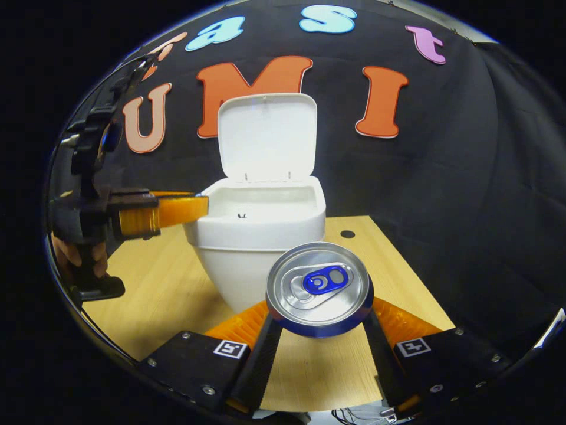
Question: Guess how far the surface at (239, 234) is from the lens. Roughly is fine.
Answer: 21 centimeters.

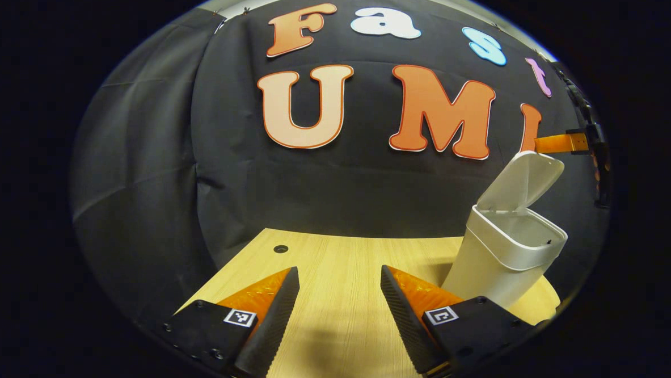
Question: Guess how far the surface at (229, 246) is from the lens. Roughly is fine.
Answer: 63 centimeters.

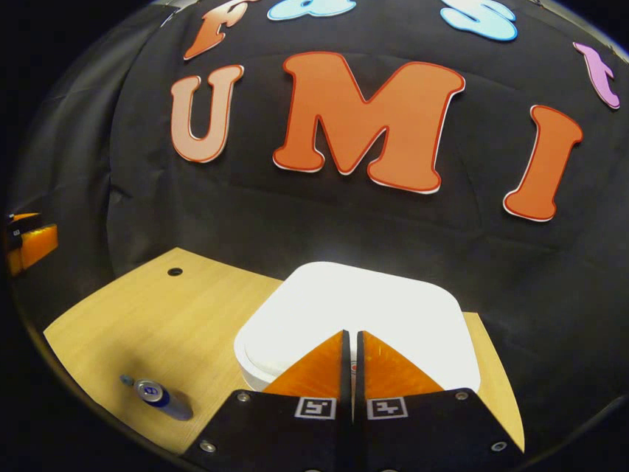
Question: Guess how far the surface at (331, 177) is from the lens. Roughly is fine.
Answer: 46 centimeters.

